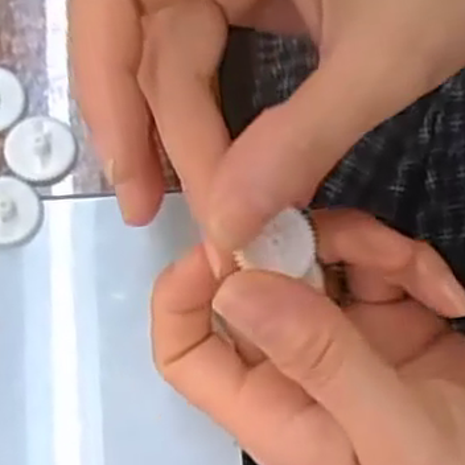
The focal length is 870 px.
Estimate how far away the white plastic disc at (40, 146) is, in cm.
27.4
